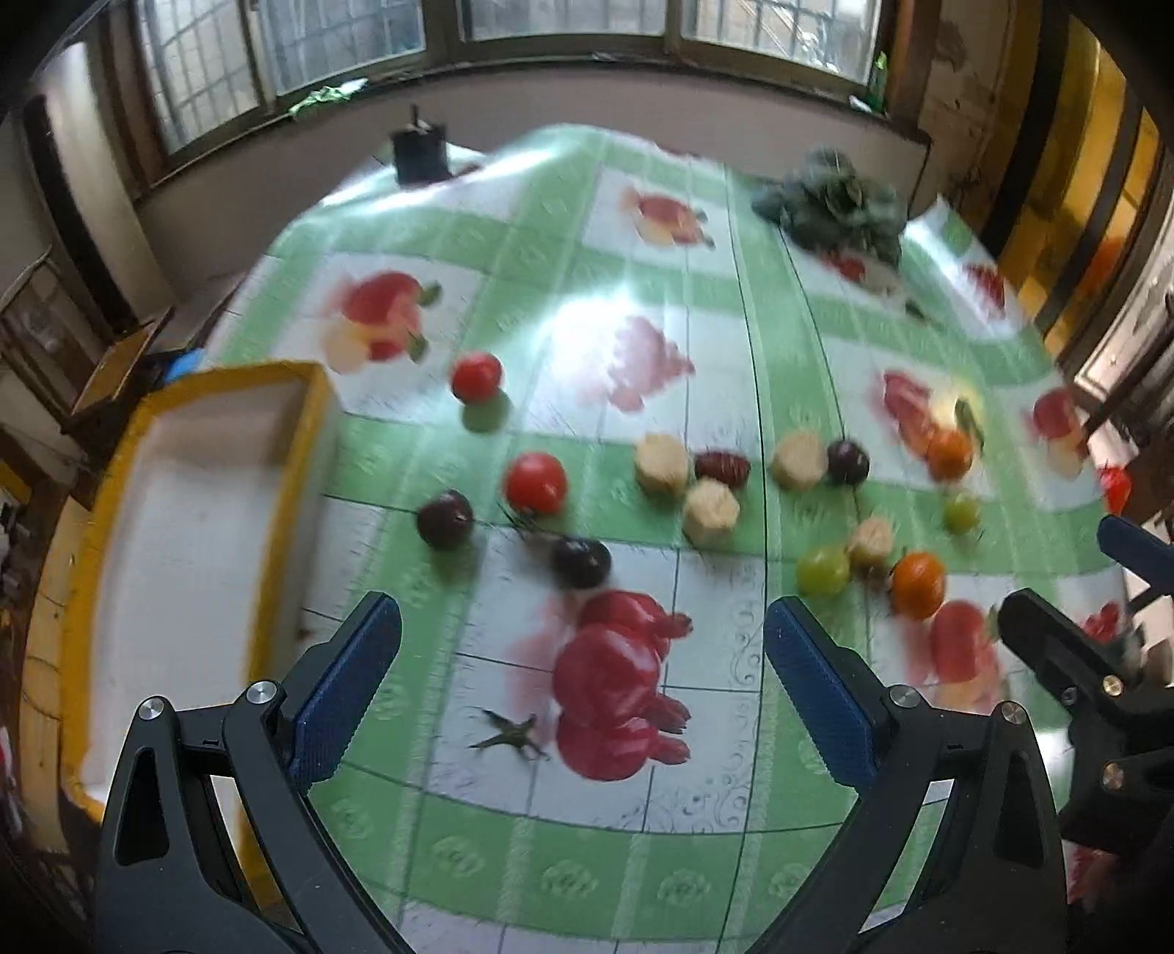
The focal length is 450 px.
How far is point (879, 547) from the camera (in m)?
0.20
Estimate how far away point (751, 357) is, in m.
0.29
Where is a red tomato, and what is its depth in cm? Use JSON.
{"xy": [536, 478], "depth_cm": 21.2}
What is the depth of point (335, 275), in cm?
29.1
